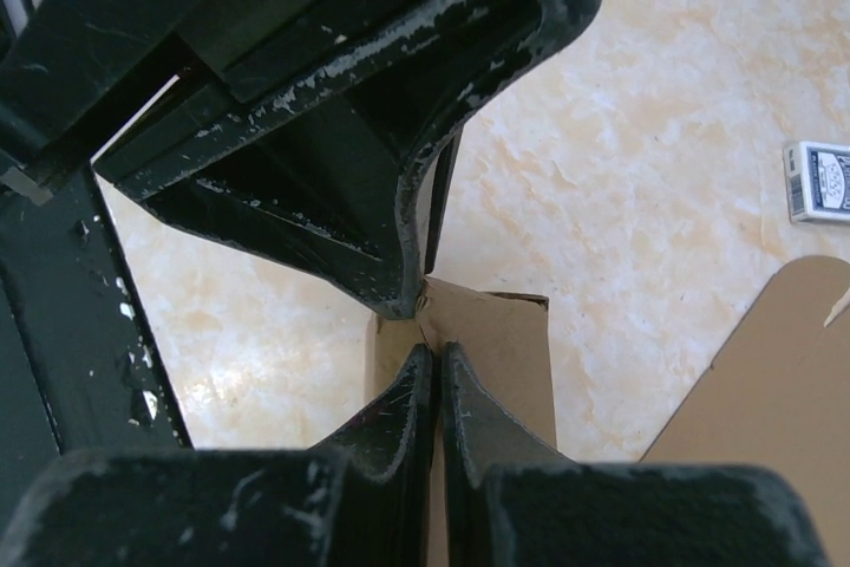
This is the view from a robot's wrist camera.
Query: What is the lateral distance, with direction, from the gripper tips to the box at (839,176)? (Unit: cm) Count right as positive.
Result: 32.5
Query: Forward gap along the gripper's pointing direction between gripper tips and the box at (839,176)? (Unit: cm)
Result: 25.8
